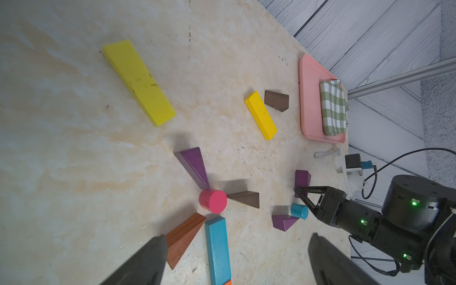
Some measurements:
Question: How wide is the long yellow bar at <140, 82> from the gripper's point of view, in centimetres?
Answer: 3.0 cm

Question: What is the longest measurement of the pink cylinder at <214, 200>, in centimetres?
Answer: 4.0 cm

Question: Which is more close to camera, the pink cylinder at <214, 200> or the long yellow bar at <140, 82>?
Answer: the long yellow bar

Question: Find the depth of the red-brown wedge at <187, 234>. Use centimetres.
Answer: 19.4 cm

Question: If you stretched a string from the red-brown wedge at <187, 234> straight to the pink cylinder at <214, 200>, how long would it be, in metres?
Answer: 0.049 m

